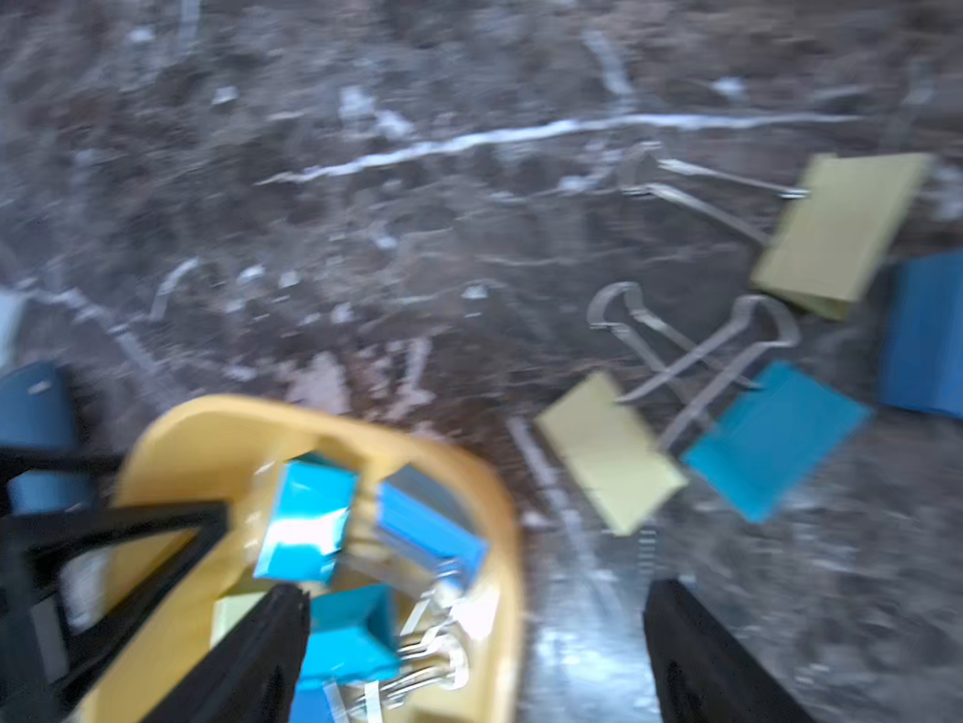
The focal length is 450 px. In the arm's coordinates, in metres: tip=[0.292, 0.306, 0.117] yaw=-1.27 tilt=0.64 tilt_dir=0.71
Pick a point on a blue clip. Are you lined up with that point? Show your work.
Blue clip: at (781, 427)
Going straight down, the gripper lands at: (540, 508)
Gap right in the picture ≈ 0.088 m
Gap up in the picture ≈ 0.035 m
Picture right, in the arm's axes = (cos(yaw), sin(yaw)) = (cos(-1.27), sin(-1.27)) = (0.296, -0.955)
Picture up, in the arm's axes = (-sin(yaw), cos(yaw)) = (0.955, 0.296)
Move = gap right × picture right + gap up × picture up = 0.088 × (0.296, -0.955) + 0.035 × (0.955, 0.296) = (0.059, -0.074) m
Goal = tip + move = (0.292, 0.306) + (0.059, -0.074) = (0.351, 0.232) m
Distance to move = √(0.059² + (-0.074)²) = 0.095 m
Lined up (within 0.02 m)? 0.095 ≥ 0.02, so no
